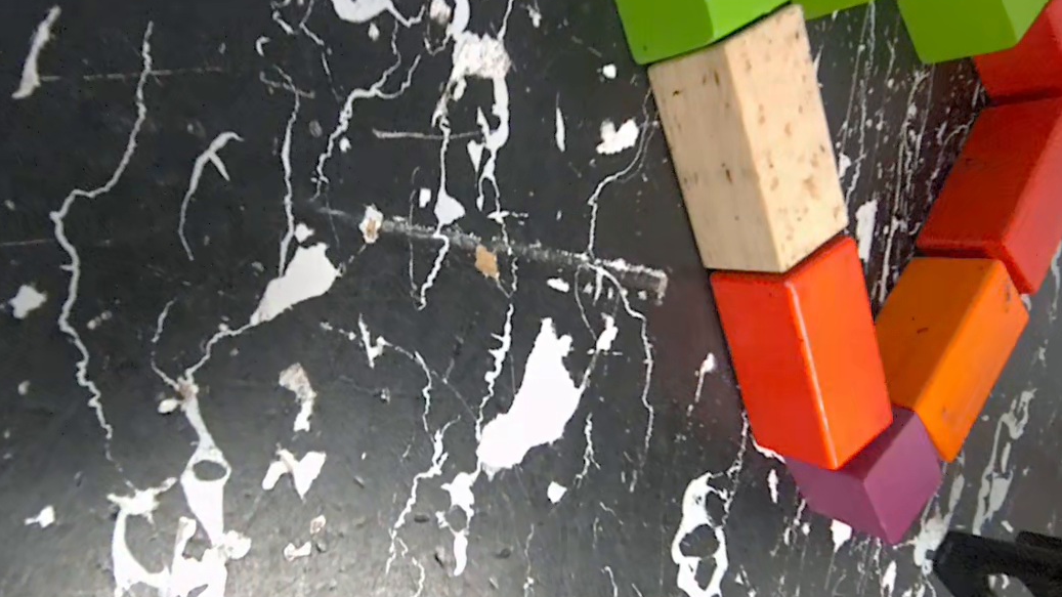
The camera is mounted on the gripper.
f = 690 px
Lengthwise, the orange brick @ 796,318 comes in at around 2.3 inches.
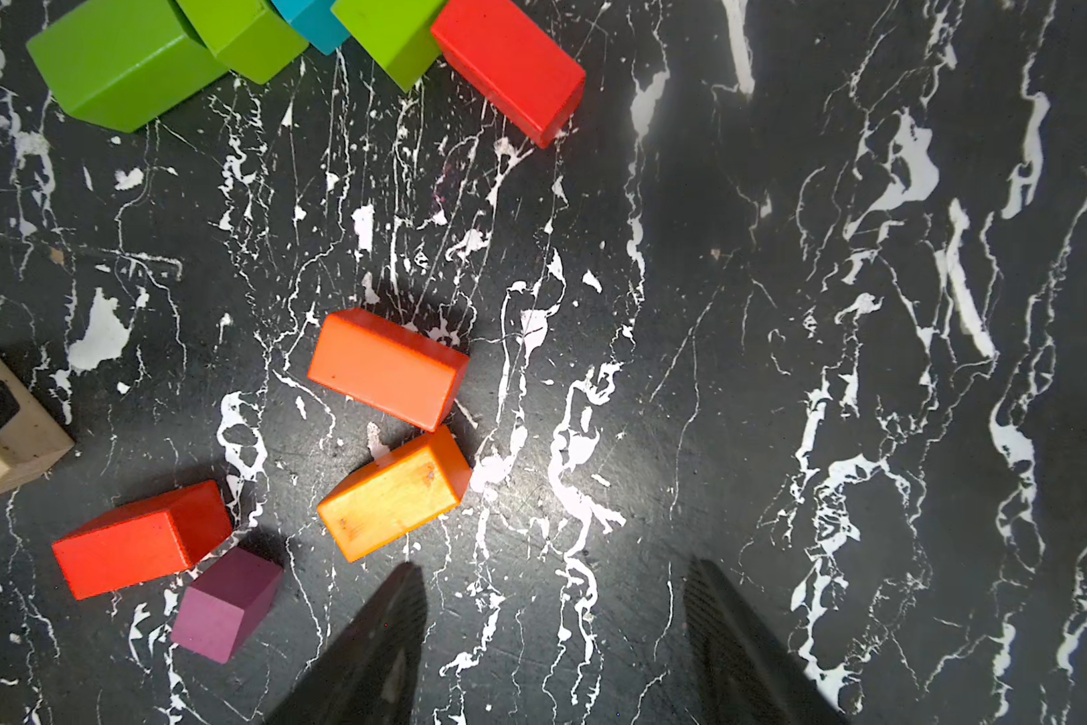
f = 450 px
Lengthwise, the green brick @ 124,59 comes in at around 2.4 inches.
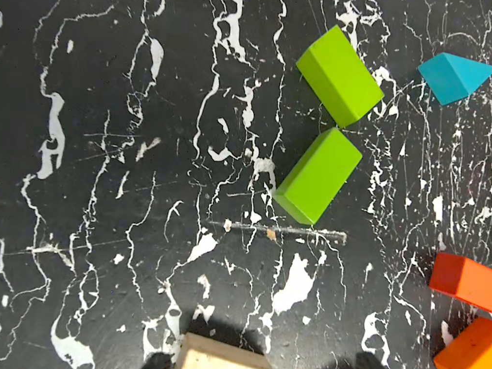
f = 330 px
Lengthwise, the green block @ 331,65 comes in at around 2.3 inches.
